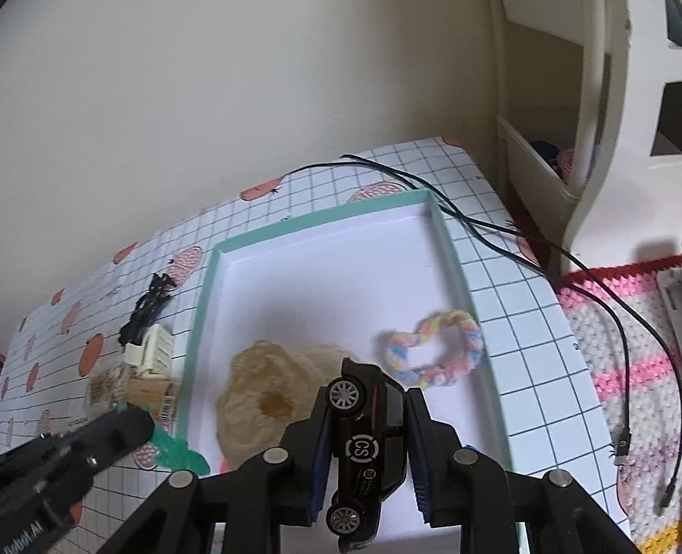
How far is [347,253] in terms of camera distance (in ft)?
0.972

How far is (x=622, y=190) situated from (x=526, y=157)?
22.0cm

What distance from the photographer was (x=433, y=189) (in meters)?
0.320

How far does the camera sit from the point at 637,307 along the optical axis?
0.179 metres

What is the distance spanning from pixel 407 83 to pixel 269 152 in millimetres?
220

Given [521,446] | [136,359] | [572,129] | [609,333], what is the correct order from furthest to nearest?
[572,129]
[136,359]
[609,333]
[521,446]

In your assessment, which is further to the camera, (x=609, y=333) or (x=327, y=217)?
(x=327, y=217)

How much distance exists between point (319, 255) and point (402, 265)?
0.082 meters

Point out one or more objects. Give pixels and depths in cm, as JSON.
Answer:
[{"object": "black toy car", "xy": [368, 458], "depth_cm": 9.5}, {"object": "teal-rimmed tray", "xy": [484, 370], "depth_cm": 17.8}]

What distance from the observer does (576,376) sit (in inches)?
6.64

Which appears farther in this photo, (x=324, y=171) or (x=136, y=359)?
(x=324, y=171)

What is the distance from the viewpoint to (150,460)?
22.1cm

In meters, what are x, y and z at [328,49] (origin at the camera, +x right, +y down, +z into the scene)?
(-0.023, -0.296, 0.334)

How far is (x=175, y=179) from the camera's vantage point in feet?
1.493

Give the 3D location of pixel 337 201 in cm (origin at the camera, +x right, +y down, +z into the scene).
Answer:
(-0.4, -8.6, 35.7)

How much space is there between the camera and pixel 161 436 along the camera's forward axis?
128 mm

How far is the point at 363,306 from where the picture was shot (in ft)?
0.837

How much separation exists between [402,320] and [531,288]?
0.109 meters
